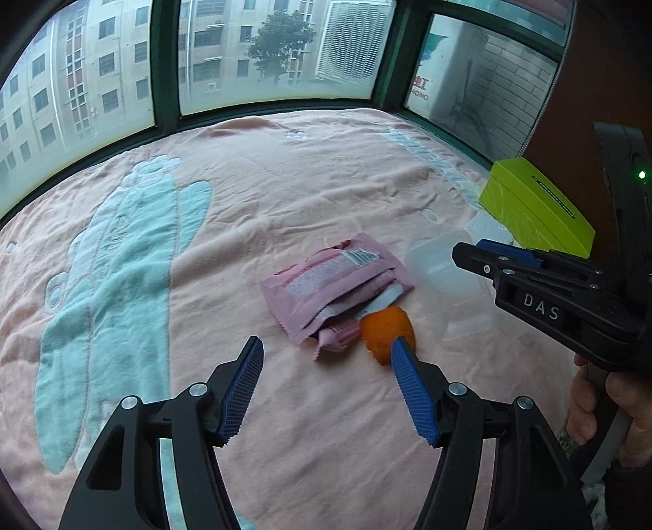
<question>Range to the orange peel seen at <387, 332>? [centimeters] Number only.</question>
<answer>17.0</answer>
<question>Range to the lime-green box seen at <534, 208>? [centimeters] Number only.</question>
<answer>26.6</answer>
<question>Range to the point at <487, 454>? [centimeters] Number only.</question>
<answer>13.3</answer>
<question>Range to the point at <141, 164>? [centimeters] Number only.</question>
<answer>29.4</answer>
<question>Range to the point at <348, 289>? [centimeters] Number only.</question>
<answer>18.5</answer>
